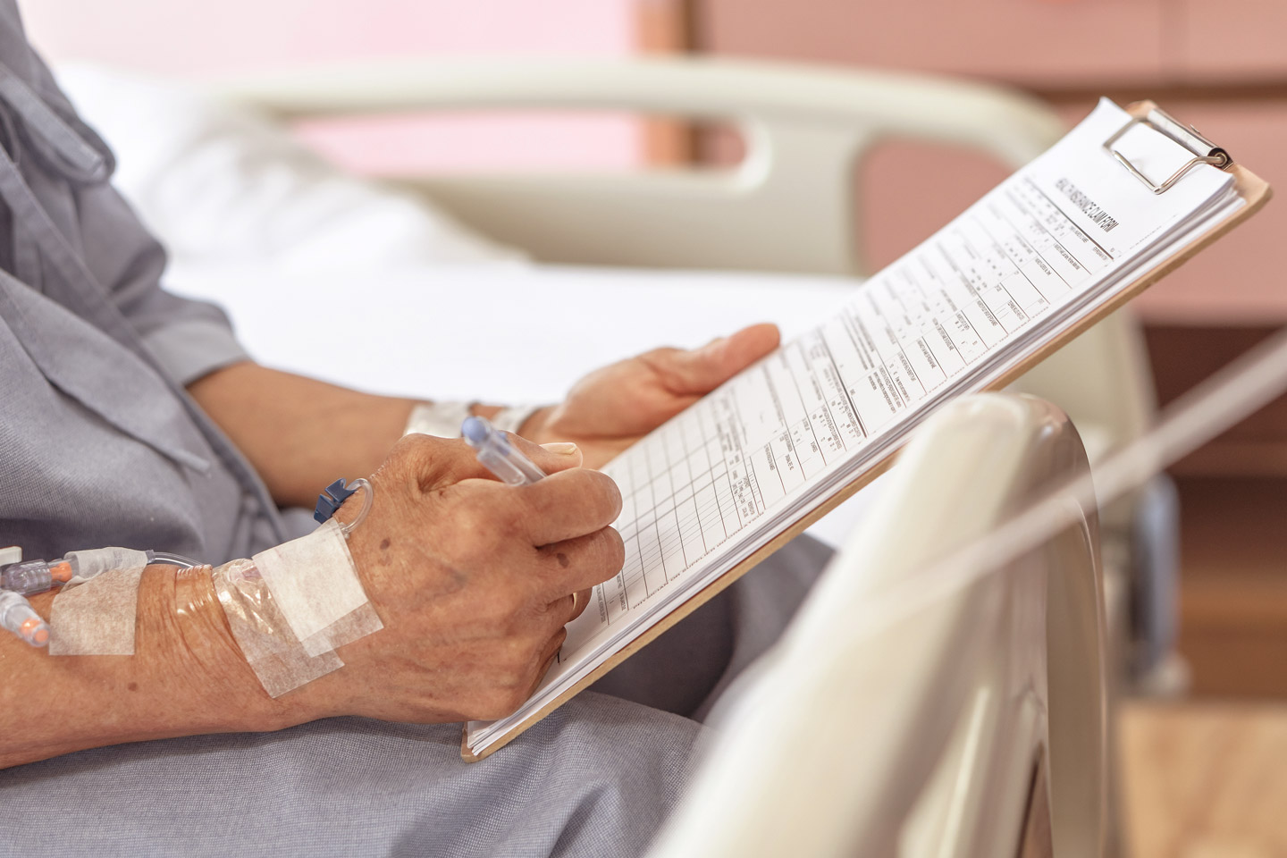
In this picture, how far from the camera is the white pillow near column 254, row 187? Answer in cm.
~134.0 cm
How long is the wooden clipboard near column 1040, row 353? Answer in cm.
~30.7 cm
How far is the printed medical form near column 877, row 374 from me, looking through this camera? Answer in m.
~0.607 m
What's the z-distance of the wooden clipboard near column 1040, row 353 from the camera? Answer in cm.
~56.6 cm
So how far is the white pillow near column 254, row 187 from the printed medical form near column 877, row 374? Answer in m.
~0.835 m
